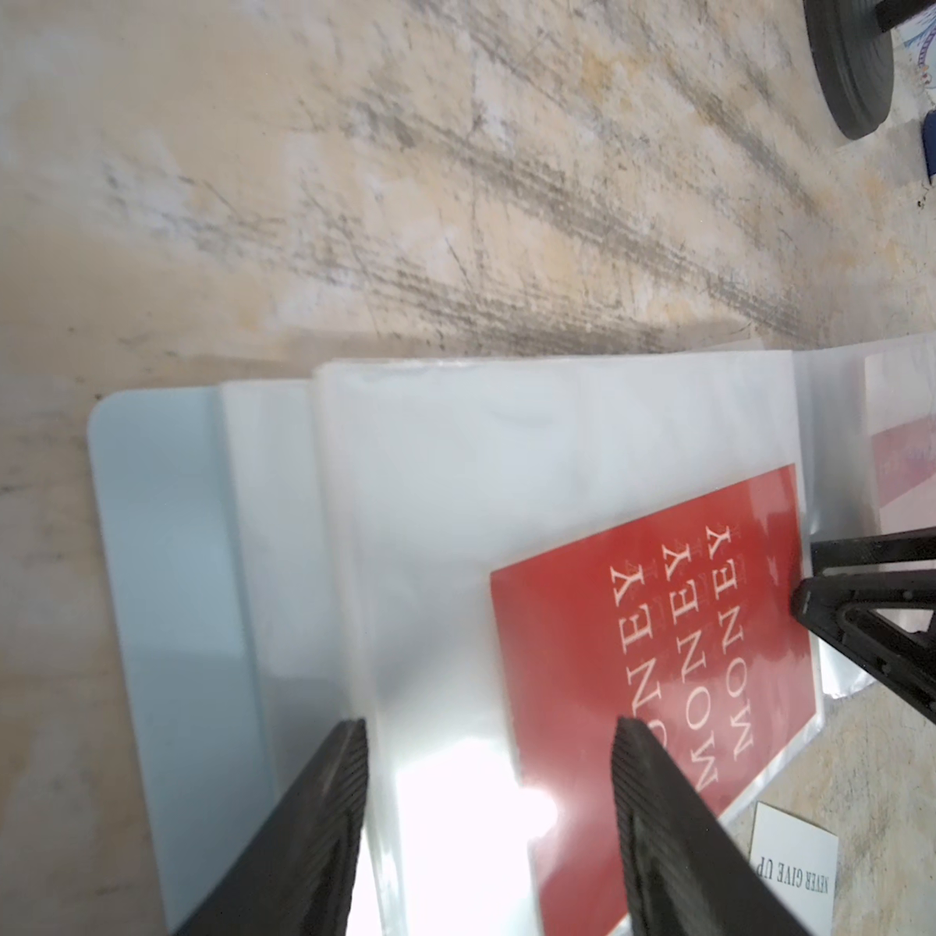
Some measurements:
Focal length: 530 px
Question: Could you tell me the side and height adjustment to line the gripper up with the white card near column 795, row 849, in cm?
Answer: right: 12.6 / down: 15.0

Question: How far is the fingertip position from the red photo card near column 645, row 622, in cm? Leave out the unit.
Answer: 5.8

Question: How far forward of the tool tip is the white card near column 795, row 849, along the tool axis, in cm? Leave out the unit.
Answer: 6.4

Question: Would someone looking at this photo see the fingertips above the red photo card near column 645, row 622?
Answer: no

